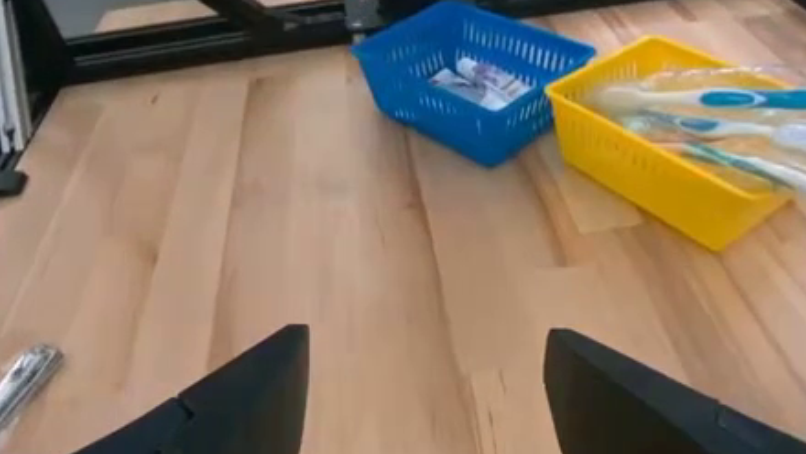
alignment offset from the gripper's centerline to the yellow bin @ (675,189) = right 15.8 cm, down 3.4 cm
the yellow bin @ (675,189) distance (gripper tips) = 28.7 cm
